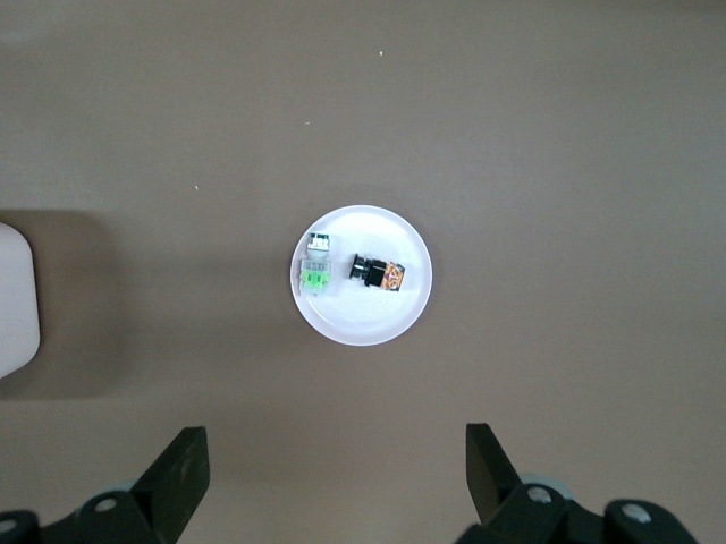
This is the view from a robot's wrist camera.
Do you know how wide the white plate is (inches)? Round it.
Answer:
about 7 inches
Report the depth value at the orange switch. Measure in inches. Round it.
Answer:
about 22 inches
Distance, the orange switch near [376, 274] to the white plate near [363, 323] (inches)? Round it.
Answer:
about 3 inches
